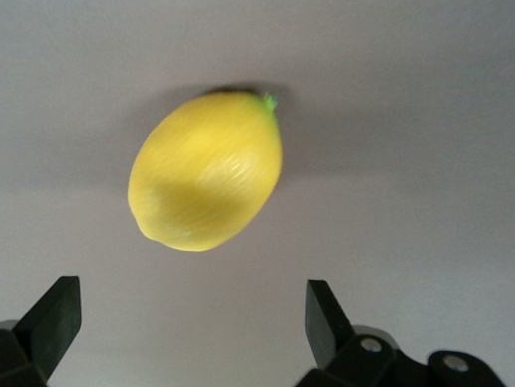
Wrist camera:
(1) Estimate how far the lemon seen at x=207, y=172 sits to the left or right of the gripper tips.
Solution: right by 0.6 cm
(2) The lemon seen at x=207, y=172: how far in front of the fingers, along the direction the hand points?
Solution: 0.8 cm
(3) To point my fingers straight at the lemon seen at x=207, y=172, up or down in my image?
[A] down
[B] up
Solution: B
